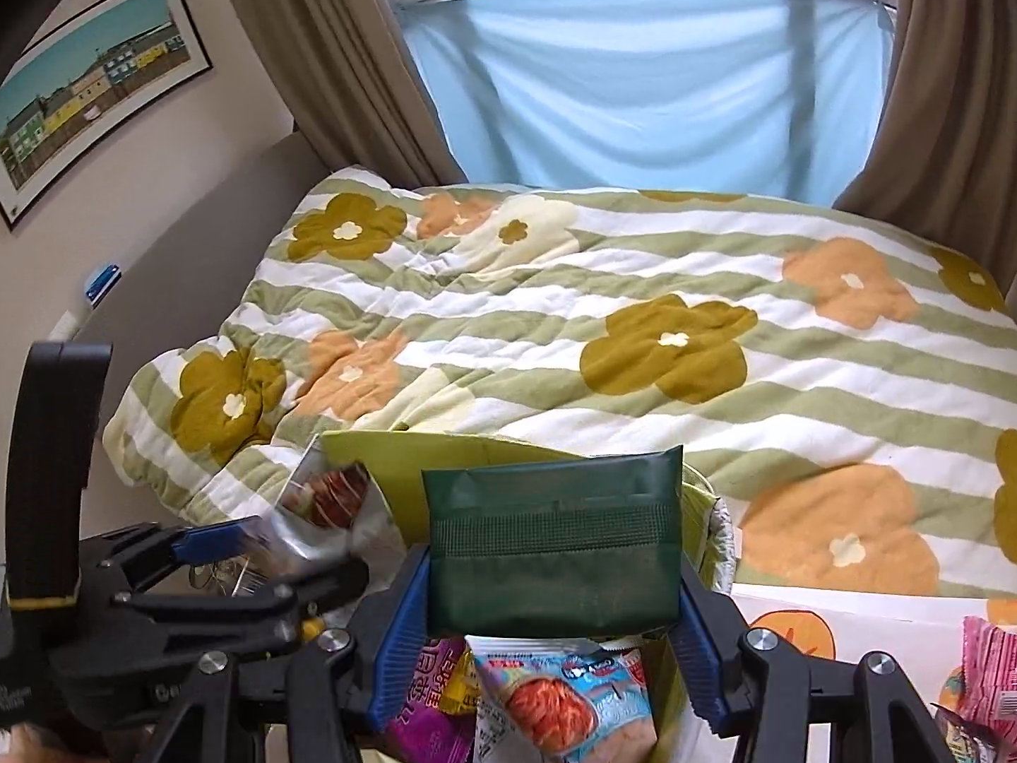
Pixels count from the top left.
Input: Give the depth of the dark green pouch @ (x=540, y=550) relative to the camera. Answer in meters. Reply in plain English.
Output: From where the picture was taken, the dark green pouch @ (x=540, y=550) is about 0.103 meters away.
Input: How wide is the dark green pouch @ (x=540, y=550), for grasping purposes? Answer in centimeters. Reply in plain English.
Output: Side to side, the width of the dark green pouch @ (x=540, y=550) is about 4.4 centimeters.
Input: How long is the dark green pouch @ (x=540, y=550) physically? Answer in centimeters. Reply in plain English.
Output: The maximum extent of the dark green pouch @ (x=540, y=550) is roughly 6.4 centimeters.
